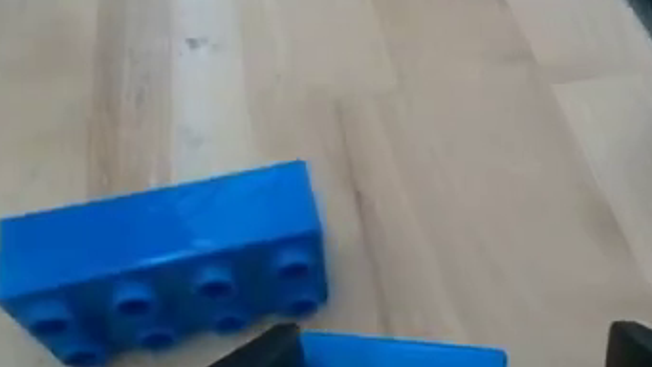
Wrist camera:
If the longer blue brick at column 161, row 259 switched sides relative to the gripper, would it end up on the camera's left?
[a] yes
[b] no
b
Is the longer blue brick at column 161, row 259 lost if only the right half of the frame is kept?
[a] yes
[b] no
a
